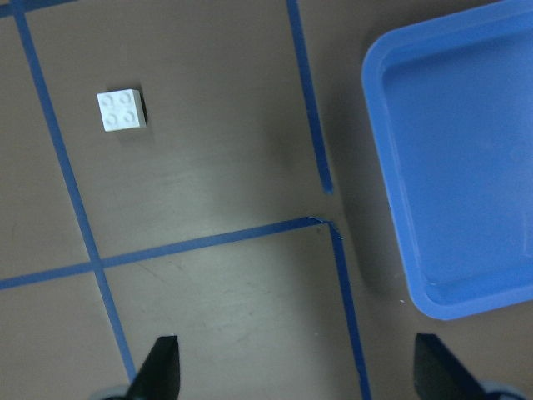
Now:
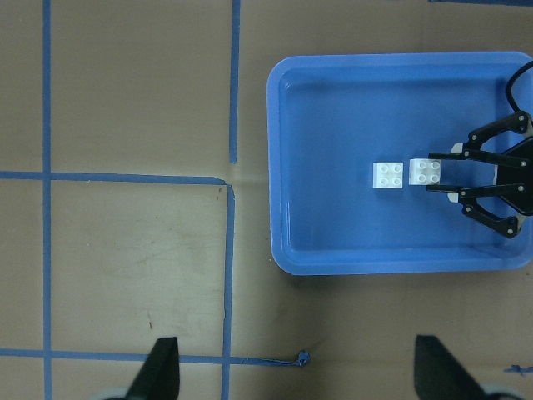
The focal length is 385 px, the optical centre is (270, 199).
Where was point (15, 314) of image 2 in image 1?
out of view
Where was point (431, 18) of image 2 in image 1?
out of view
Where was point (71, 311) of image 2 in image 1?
out of view
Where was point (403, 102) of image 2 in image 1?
out of view
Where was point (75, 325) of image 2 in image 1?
out of view
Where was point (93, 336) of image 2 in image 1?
out of view
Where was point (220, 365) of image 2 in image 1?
out of view
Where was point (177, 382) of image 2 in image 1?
on the gripper
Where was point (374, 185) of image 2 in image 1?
out of view
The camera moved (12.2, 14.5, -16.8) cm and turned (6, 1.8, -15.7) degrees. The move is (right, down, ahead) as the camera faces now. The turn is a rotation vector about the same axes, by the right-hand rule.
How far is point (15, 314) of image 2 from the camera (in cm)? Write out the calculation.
Same point in image 1: out of view, so can't triangulate
Estimated depth ≈ 51.2 cm
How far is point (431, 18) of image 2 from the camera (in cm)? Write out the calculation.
Same point in image 1: out of view, so can't triangulate
Estimated depth ≈ 48.5 cm
